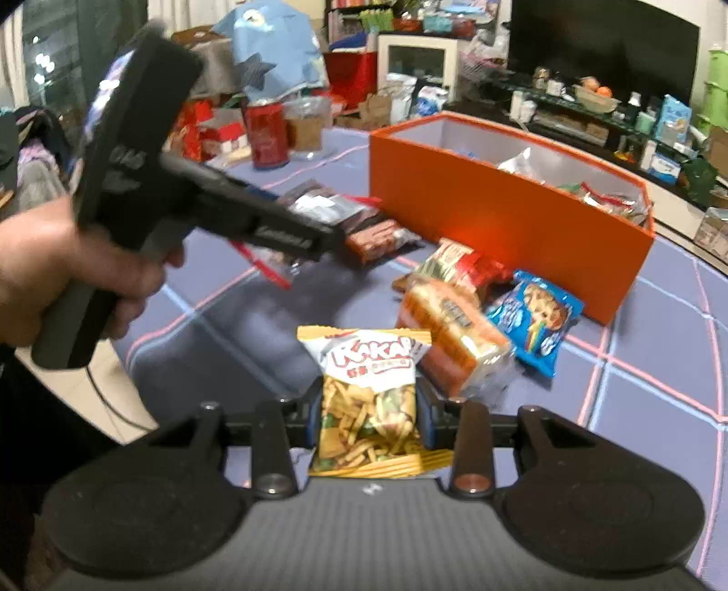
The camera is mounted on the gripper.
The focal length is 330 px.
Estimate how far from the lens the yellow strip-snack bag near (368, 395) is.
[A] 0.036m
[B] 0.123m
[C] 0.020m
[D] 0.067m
B
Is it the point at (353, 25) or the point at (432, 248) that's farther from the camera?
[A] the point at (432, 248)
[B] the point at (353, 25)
B
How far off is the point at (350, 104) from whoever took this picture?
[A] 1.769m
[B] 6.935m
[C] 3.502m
A
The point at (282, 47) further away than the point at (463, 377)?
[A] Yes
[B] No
A
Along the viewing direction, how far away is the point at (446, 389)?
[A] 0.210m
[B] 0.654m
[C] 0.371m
A
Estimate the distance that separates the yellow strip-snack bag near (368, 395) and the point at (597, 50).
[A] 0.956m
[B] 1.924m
B
